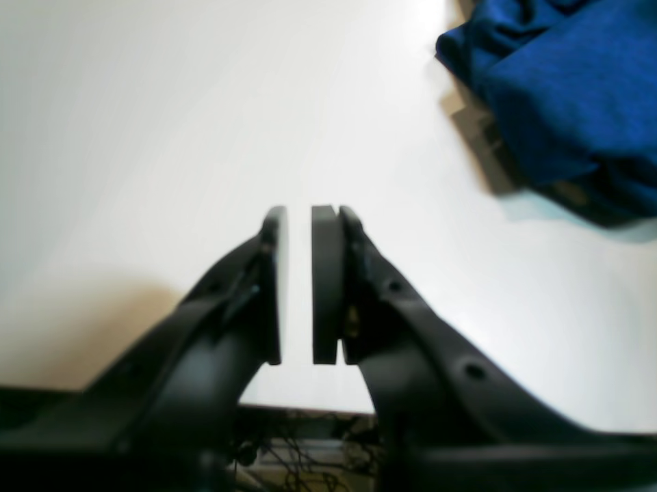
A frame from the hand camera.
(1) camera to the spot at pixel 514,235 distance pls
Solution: The camera is separated from the spot at pixel 514,235 by 21.3 centimeters.
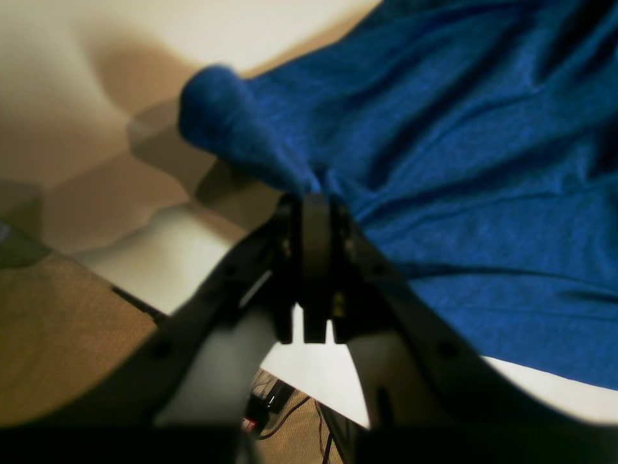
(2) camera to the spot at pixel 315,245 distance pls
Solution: The camera is separated from the spot at pixel 315,245 by 10.0 centimeters.
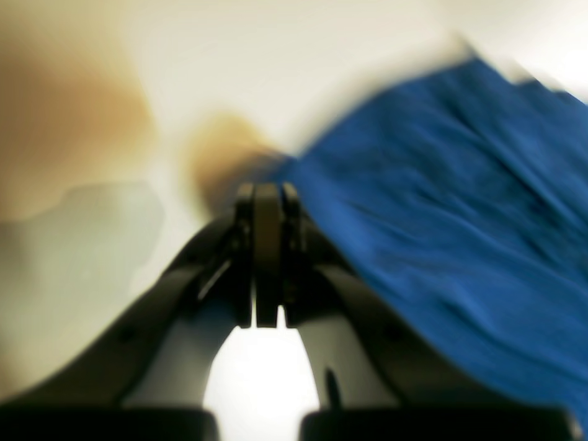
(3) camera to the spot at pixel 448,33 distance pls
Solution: The camera is separated from the spot at pixel 448,33 by 25.6 centimeters.
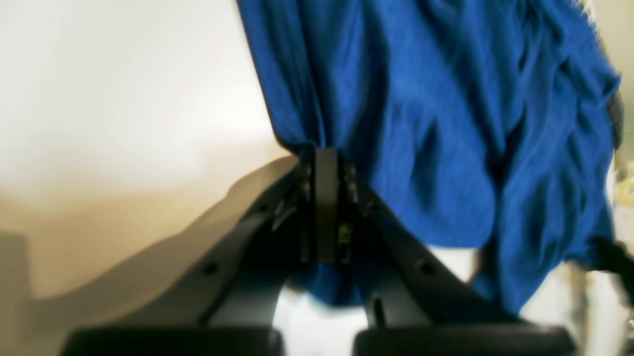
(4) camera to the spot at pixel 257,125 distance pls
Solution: The camera is separated from the spot at pixel 257,125 by 11.7 centimeters.
